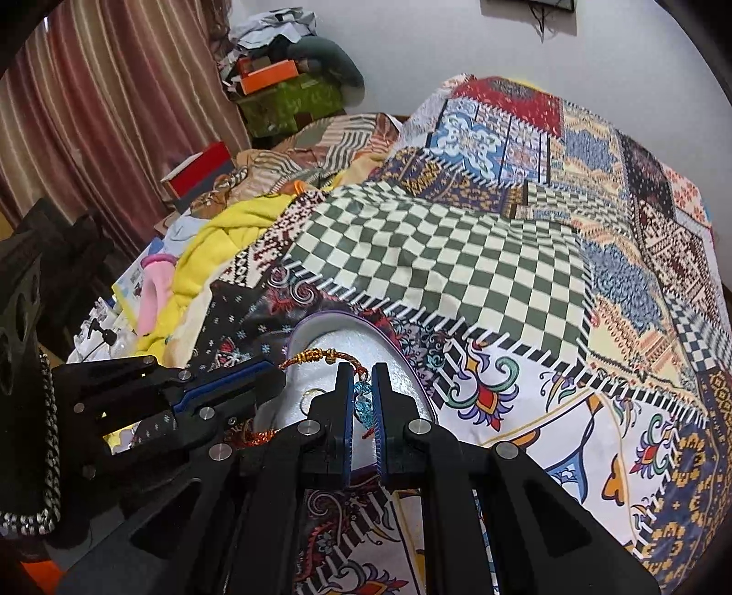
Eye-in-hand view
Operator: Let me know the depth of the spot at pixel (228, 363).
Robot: Approximately 19.2 cm
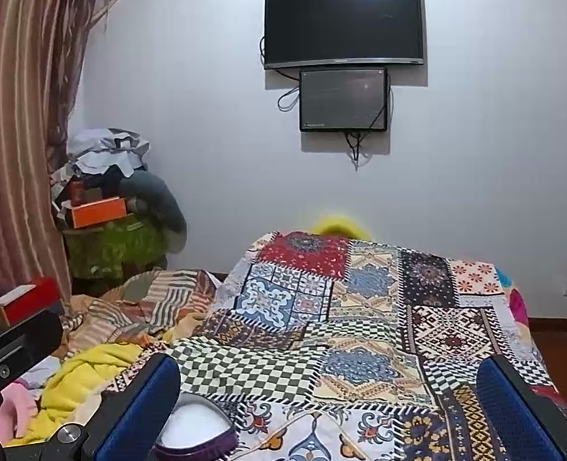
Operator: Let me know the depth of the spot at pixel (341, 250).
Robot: Approximately 99.1 cm
